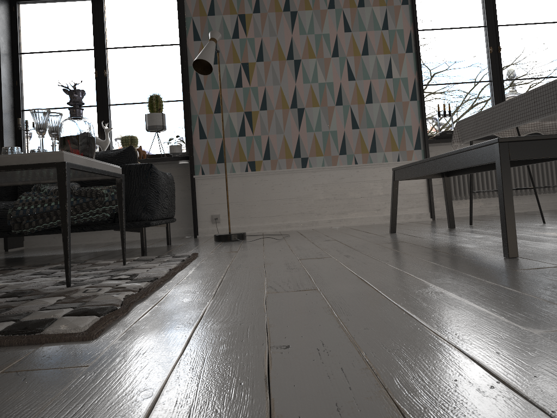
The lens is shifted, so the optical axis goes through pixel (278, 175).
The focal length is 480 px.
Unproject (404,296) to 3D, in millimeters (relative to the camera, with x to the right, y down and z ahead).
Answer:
(326, 311, 1239)

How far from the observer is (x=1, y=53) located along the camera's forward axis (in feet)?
15.4

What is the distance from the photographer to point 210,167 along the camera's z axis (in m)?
4.69

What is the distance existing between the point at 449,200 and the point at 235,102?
2290mm

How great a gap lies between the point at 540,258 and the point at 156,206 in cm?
223

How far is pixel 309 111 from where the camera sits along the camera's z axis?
4.76 meters

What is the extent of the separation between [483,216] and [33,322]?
14.3 feet

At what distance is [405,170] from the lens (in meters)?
3.09

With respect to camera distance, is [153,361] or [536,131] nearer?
[153,361]

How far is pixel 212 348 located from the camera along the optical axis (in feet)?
2.97

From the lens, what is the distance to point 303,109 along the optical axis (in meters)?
4.76

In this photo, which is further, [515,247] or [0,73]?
[0,73]

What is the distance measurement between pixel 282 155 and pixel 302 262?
8.70ft

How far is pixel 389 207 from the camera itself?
4722 mm

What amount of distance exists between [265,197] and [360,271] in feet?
9.79

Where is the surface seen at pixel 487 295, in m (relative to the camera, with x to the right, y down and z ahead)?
(0.51, 0.29, 1.18)

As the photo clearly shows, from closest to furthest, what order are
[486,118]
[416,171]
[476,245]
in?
[476,245], [416,171], [486,118]

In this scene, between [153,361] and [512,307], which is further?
[512,307]

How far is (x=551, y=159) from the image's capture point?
216 centimetres

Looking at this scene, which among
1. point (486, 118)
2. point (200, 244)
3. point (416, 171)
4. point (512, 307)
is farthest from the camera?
point (200, 244)

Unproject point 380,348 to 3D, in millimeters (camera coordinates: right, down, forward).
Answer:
(178, 301, 839)

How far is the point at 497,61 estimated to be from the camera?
5.06 m

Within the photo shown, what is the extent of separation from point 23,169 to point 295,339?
1276mm
